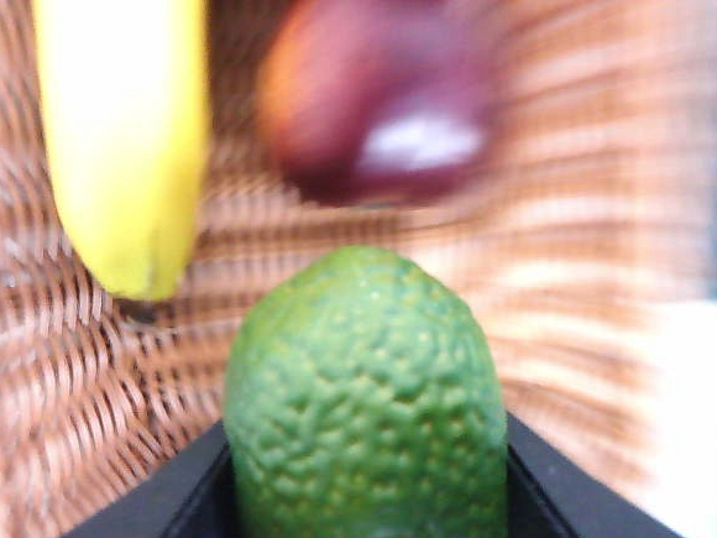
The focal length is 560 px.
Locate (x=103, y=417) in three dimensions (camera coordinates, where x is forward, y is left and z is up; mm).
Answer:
(180, 81, -47)

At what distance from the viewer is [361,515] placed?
76mm

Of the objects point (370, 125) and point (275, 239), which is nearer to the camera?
point (370, 125)

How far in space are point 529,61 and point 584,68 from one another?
2.1 centimetres

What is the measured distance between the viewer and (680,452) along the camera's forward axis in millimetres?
241

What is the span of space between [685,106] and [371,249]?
0.345ft

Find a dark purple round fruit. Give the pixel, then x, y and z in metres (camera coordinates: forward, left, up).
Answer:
(377, 104), at (0.134, -0.005, 0.039)

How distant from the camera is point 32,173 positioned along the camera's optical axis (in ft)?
0.496

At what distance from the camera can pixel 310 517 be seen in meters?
0.077

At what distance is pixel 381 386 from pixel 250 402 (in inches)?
0.82

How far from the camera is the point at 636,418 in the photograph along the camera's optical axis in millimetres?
167

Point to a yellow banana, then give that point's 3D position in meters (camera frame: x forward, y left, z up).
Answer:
(125, 129), at (0.142, 0.058, 0.035)

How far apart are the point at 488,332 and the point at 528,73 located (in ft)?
0.303

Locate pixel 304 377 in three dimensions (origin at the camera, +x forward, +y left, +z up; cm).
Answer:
(8.0, 0.8, -1.6)

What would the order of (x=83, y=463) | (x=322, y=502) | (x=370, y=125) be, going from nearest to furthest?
(x=322, y=502), (x=370, y=125), (x=83, y=463)

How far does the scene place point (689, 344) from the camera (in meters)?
0.235

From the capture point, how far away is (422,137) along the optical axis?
0.465 feet

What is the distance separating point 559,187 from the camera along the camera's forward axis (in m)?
0.176

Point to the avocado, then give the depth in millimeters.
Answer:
(367, 414), 77 millimeters

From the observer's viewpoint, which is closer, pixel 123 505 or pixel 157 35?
pixel 123 505
